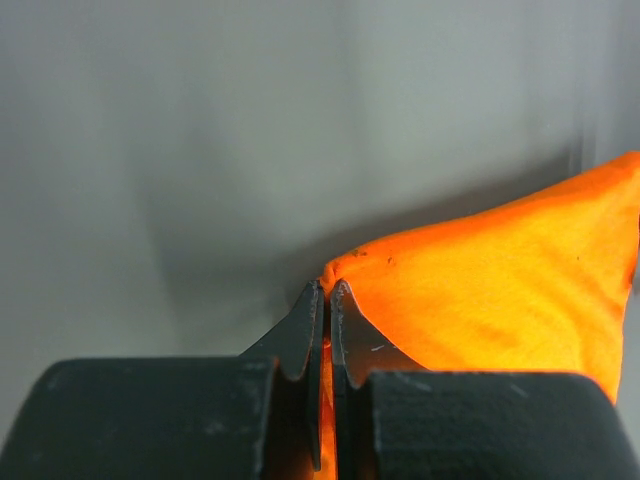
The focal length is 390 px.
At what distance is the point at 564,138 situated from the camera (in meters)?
0.230

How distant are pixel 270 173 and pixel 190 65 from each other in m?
0.042

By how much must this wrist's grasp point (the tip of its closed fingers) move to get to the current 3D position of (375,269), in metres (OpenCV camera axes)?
(0.019, -0.008, 0.002)

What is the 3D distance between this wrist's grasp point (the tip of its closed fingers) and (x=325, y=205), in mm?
33

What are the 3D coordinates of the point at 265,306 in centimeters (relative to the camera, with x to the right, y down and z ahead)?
(-2.3, 2.5, 14.8)

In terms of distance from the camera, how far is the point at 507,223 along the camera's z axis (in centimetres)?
17.6

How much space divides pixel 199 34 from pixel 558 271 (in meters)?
0.193

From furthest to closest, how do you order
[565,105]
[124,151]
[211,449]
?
1. [565,105]
2. [124,151]
3. [211,449]

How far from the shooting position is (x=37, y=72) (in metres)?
0.101

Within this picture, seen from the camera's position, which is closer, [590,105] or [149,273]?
[149,273]

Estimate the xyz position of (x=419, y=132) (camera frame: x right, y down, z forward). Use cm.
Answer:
(4.1, -4.7, 17.1)

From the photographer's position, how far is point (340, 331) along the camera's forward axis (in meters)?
0.095

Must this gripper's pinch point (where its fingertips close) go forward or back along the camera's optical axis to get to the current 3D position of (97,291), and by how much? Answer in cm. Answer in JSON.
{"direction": "back", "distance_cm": 3.1}

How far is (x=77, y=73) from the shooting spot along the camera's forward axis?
106 mm

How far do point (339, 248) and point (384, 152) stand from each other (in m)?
0.044

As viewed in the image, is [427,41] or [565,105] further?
[565,105]

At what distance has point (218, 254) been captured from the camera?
0.443 feet

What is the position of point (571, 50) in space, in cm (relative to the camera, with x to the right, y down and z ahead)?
(13.9, -10.7, 21.7)

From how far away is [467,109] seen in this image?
18.4cm

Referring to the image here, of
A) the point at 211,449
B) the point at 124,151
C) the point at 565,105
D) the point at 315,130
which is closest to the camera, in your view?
the point at 211,449

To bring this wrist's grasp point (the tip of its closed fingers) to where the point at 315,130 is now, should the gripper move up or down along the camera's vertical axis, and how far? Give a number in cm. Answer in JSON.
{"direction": "up", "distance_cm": 6.0}

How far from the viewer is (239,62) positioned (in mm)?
127

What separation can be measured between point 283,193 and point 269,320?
4.9 centimetres

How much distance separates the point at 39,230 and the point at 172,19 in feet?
0.236

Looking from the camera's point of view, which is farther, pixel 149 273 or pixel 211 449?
pixel 149 273

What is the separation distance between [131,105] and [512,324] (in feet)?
0.606

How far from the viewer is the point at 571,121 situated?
0.230 metres
